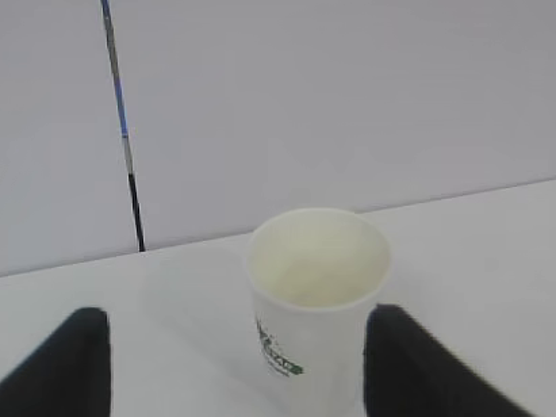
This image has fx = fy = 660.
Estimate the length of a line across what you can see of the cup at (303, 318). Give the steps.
Physical span ≈ 11.3 cm
Edge pixels: (288, 389), (329, 208)
Span in pixels = √((329 - 288)² + (389 - 208)²) = 186 px
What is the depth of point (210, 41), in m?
0.473
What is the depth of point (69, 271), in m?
0.552
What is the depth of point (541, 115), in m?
0.582
